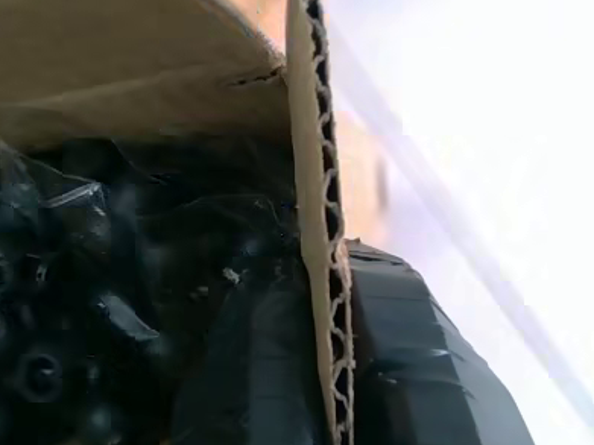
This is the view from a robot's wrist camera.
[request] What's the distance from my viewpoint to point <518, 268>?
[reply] 24 centimetres
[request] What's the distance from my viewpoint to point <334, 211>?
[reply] 6 centimetres
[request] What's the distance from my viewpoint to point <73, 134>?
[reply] 12 centimetres
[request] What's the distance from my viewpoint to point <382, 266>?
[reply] 7 centimetres
